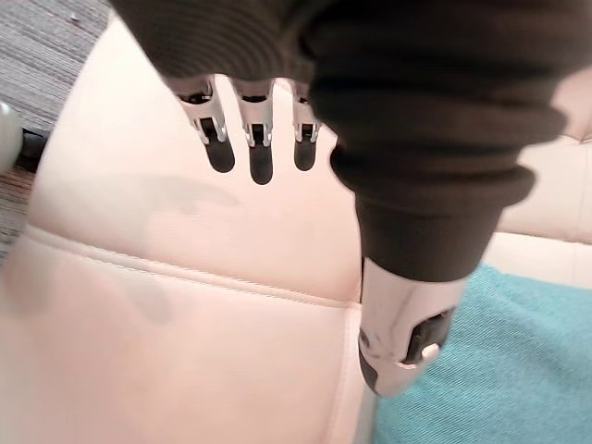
Between the point at (343, 265) and the point at (215, 153), what's closest to the camera?

The point at (215, 153).

Is it the point at (220, 110) or the point at (506, 371) that's closer to the camera?

The point at (220, 110).

Determine whether the point at (38, 243) or the point at (503, 408) is closer to the camera.

The point at (38, 243).

Let me know the depth of the point at (255, 166). Roughly is fine.

About 17 cm.

What's the spatial distance between the point at (38, 243) and the point at (220, 110)? Roughly is fine.

About 14 cm.

